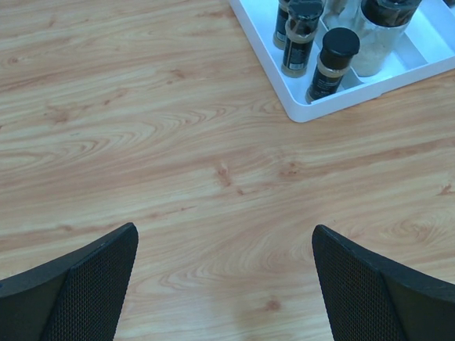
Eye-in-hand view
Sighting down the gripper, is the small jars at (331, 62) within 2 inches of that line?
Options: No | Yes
No
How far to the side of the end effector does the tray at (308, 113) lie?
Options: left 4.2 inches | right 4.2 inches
right 4.2 inches
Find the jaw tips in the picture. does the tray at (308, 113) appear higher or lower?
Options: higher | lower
higher
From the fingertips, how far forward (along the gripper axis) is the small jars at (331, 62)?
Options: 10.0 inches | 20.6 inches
10.0 inches
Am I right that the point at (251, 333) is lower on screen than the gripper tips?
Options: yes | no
yes
